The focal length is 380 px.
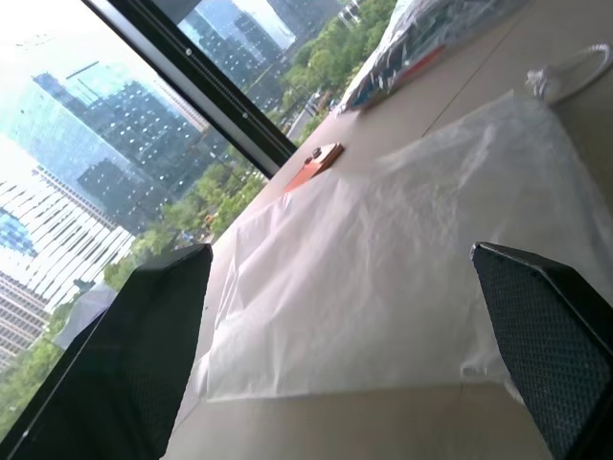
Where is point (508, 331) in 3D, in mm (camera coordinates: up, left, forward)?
(-23, -46, 86)

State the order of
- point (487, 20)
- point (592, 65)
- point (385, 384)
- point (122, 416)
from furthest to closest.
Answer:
point (487, 20), point (592, 65), point (385, 384), point (122, 416)

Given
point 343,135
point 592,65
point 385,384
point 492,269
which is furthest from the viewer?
point 343,135

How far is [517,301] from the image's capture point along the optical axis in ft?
0.264

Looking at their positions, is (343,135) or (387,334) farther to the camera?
(343,135)

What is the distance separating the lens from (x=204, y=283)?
0.312 ft

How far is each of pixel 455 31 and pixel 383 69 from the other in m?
0.095

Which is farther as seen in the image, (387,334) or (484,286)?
(387,334)

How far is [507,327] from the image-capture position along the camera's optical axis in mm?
86

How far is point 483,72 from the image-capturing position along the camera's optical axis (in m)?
0.326

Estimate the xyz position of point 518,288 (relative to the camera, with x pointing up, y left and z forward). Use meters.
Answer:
(-0.012, -0.045, 0.080)

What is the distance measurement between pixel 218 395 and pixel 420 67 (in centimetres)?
43.1

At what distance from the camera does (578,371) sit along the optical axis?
62 mm

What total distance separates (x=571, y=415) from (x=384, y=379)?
94mm

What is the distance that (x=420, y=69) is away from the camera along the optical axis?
1.530 ft

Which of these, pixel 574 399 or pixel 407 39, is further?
pixel 407 39

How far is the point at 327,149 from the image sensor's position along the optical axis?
1.709 ft

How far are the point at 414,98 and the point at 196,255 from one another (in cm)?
38.7

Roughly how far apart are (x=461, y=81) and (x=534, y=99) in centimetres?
13.8

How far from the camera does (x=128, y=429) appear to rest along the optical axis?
61 mm

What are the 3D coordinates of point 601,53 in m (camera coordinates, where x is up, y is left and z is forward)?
(0.103, -0.169, 0.213)

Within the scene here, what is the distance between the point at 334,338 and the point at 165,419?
0.121 metres

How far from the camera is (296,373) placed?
7.58 inches
